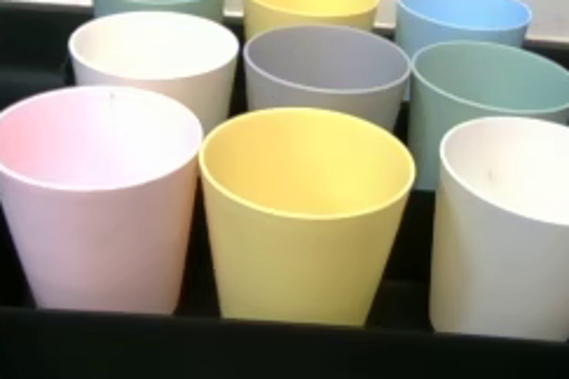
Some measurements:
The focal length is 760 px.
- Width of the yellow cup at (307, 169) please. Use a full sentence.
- The real-world width of the yellow cup at (307, 169) is close to 6.5 centimetres.
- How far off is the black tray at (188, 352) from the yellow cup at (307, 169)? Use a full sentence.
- The Euclidean distance from the yellow cup at (307, 169) to the black tray at (188, 352) measures 8.4 centimetres.
